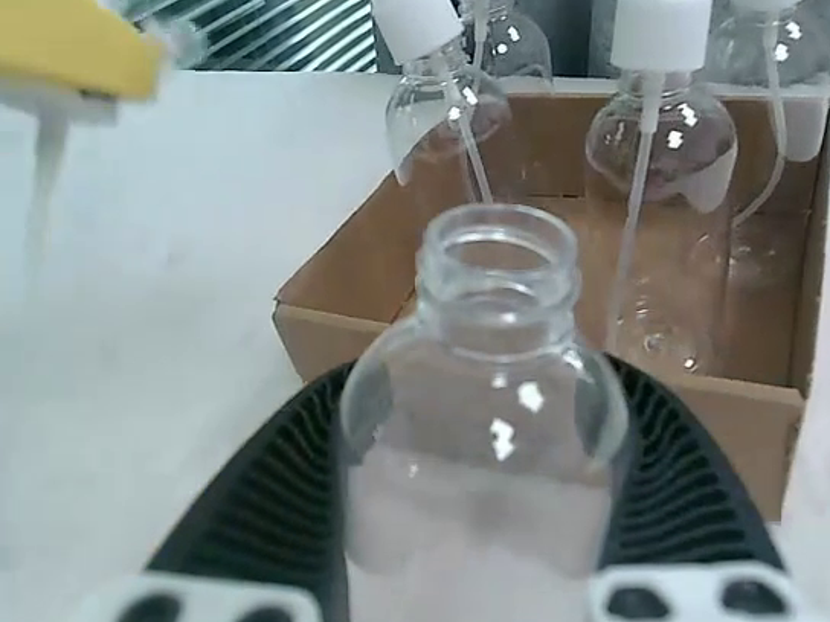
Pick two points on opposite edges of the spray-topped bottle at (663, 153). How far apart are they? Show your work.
Actual size ≈ 3.9 cm
Opposite edges: (586, 153), (736, 153)
Apparent size = 736 - 586 = 150 px
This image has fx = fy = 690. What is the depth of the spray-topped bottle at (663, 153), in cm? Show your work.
Depth = focal length · actual size / apparent size = 690 · 3.9 / 150 = 17.9 cm
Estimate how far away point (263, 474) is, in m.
0.10
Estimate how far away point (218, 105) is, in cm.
59.2
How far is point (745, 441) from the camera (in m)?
0.17
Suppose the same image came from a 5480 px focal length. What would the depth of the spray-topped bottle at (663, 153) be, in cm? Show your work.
Depth = focal length · actual size / apparent size = 5480 · 3.9 / 150 = 142.5 cm
